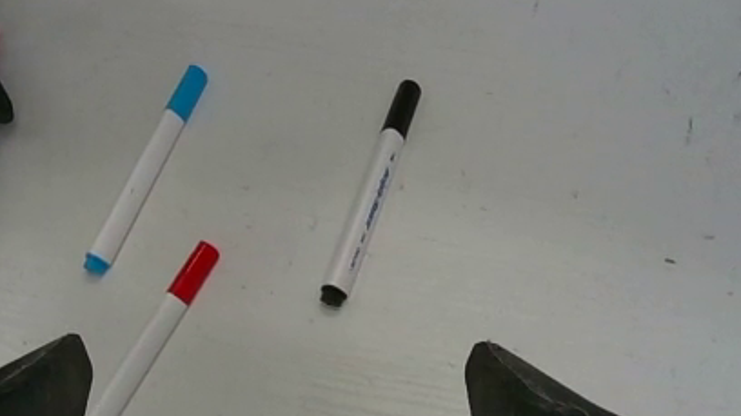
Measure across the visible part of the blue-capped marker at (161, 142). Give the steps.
Physical size ≈ 12.3 cm
Endpoints: (92, 272), (201, 69)
Size in pixels = √((201 − 92)² + (272 − 69)²) = 230 px
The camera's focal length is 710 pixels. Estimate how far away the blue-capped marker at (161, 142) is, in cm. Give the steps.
Distance = focal length × physical size / size in pixels = 710 × 12.3 / 230 = 38.0 cm
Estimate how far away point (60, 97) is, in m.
0.393
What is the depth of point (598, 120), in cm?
34.8
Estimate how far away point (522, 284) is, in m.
0.326
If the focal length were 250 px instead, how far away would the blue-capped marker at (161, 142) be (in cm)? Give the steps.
Distance = focal length × physical size / size in pixels = 250 × 12.3 / 230 = 13.4 cm
